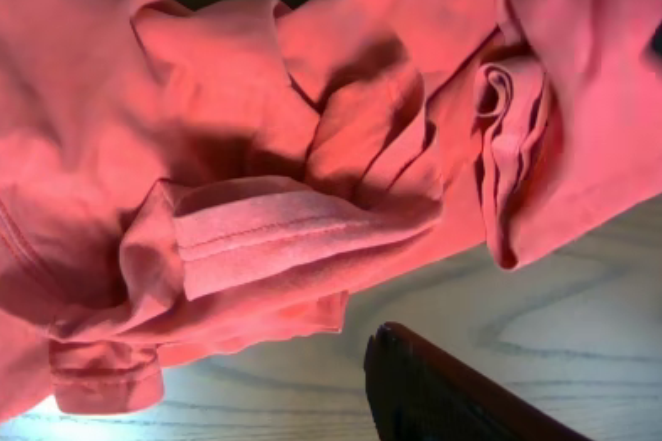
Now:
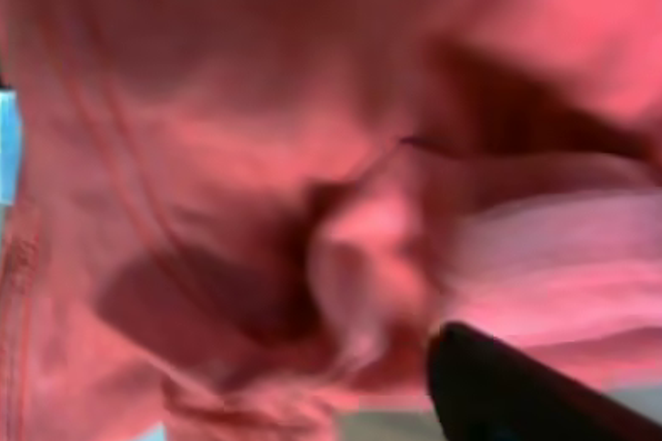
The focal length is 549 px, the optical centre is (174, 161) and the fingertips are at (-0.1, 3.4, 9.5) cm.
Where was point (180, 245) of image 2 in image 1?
[38, 257]
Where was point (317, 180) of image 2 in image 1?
[123, 210]
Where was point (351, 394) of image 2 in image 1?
[156, 338]
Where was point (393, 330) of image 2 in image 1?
[174, 294]
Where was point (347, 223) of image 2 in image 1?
[134, 231]
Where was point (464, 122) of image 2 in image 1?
[201, 166]
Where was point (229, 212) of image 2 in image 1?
[71, 236]
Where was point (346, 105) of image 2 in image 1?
[126, 163]
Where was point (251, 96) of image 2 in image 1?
[72, 166]
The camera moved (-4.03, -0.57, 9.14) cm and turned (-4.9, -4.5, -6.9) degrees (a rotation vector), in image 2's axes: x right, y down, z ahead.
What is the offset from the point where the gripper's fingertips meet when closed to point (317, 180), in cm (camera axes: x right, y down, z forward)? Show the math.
Match in image 1: (123, 210)
Lens distortion: small
With the camera's turn undone = (123, 210) rotated by (4.9, 4.5, 6.9) degrees = (164, 159)
Parallax in x = 164 - 317 = -153 px
Pixels from centre = 164 - 174 = -10 px
Depth = (focal length × move right - pixels from centre × move ahead) / parallax = (549 × (-4.03) - (-10) × 9.14) / (-153) = (-2212.47 - (-91.4)) / (-153) = -2121.07 / (-153) = 13.9 cm
Right of the camera = (x - centre x) × depth / focal length = (317 - 174) × 13.9 / 549 = 3.6 cm
Down from the camera = (y - centre y) × depth / focal length = (180 - 161) × 13.9 / 549 = 0.5 cm
From the fingertips = (right, down, depth) - fingertips = (3.6, 0.5, 13.9) - (-0.1, 3.4, 9.5) = (3.7, -2.9, 4.4) cm
If I closed now, would that point be between the fingertips? no
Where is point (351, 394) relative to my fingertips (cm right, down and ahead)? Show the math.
Match in image 1: (156, 338)
Lens distortion: small
With the camera's turn undone = (156, 338) rotated by (4.9, 4.5, 6.9) degrees = (181, 287)
Parallax in x = 181 - 351 = -170 px
Pixels from centre = 181 - 174 = 7 px
Depth = (focal length × move right - pixels from centre × move ahead) / parallax = (549 × (-4.03) - 7 × 9.14) / (-170) = (-2212.47 - 63.98) / (-170) = -2276.45 / (-170) = 13.4 cm
Right of the camera = (x - centre x) × depth / focal length = (351 - 174) × 13.4 / 549 = 4.3 cm
Down from the camera = (y - centre y) × depth / focal length = (394 - 161) × 13.4 / 549 = 5.7 cm
From the fingertips = (right, down, depth) - fingertips = (4.3, 5.7, 13.4) - (-0.1, 3.4, 9.5) = (4.4, 2.3, 3.9) cm
If I closed now, would that point be between the fingertips? no
